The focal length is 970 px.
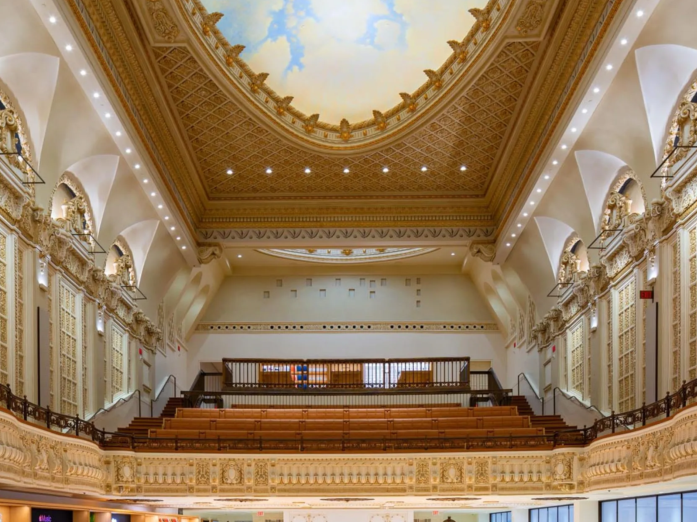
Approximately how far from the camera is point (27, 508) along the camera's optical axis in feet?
61.5

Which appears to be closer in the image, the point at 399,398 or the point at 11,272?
the point at 11,272

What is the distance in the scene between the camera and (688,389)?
1496 cm

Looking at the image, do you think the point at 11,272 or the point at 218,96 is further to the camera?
the point at 218,96

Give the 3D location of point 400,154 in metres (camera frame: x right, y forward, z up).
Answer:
(1.49, 27.87, 3.07)

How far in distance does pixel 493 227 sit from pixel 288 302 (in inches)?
366

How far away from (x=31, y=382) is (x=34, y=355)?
0.58 m

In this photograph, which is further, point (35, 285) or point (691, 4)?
point (35, 285)

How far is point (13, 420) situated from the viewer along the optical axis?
14123 millimetres

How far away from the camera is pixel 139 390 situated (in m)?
28.5

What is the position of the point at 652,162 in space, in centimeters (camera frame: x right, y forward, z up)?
(612, 1943, 198)

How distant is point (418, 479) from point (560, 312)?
29.4 feet

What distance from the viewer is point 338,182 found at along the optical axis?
2988cm

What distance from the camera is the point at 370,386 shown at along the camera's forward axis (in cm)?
3221

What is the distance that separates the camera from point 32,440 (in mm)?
15399

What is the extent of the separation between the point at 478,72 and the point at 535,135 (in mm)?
2476

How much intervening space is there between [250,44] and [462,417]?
11079 mm

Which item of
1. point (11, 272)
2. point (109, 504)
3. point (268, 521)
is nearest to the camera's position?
point (11, 272)

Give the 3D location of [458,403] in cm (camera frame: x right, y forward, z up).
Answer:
(338, 2974, -436)

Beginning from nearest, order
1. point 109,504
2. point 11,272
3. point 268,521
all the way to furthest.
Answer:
point 11,272 < point 109,504 < point 268,521

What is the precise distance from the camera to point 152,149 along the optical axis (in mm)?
23347

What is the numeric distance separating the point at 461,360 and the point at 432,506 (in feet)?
20.2

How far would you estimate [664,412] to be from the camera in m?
17.4
